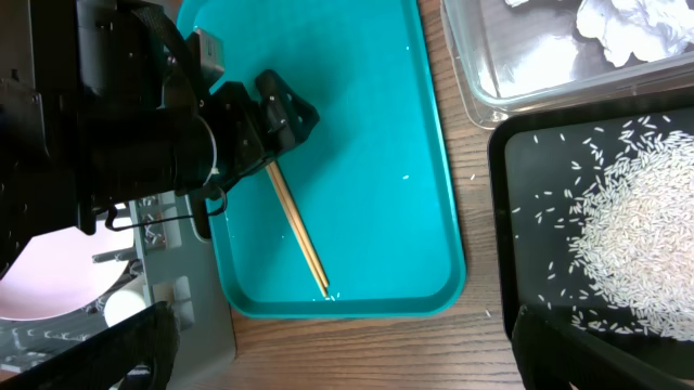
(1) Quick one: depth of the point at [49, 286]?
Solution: 43 centimeters from the camera.
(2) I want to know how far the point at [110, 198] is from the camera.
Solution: About 20 centimeters from the camera.
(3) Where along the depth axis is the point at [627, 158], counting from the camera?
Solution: 25 centimeters from the camera.
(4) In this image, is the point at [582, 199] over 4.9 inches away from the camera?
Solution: yep
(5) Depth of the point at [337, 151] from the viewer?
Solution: Maybe 37 centimeters.
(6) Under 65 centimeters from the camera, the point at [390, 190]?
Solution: yep
